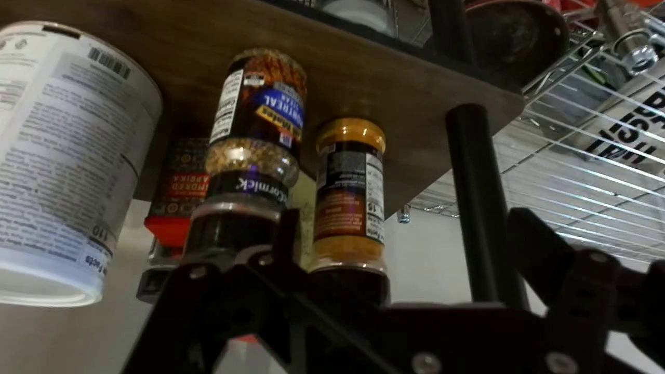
Q1. How wide is the orange-brown label at pixel [347, 197] from the gripper's point of view (centimeters)?
A1. 5

Q2. Find the distance between the orange-brown label at pixel [347, 197] and the camera. (in centimeters)
A2. 27

Q3. The black post at pixel [476, 192] — depth (centimeters)?
A3. 24

